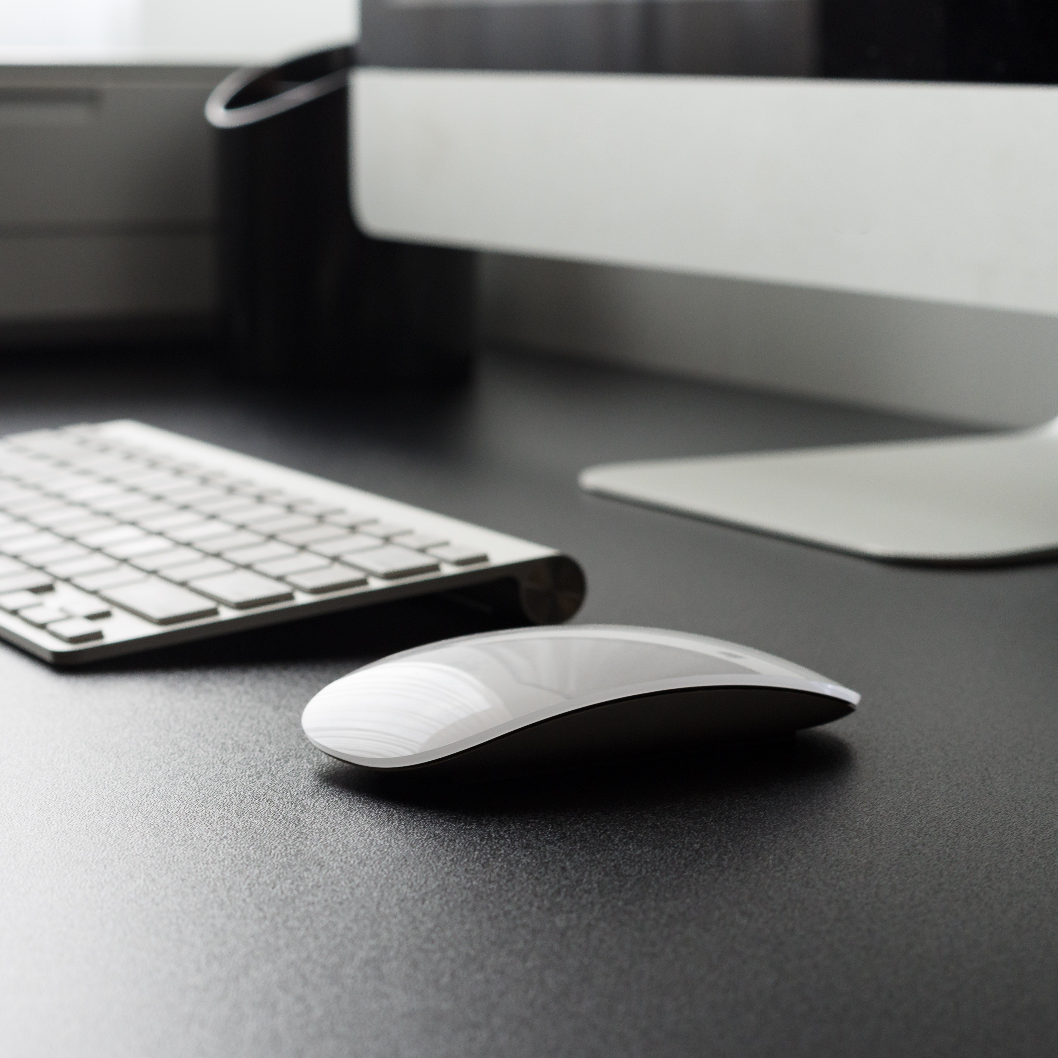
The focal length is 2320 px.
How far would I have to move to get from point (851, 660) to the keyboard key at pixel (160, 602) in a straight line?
6 inches
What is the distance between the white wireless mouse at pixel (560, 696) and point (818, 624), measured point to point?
6 inches
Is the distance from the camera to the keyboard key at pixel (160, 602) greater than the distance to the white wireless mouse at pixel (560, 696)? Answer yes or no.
yes
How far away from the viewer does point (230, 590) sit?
21 inches
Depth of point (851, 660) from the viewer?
21 inches
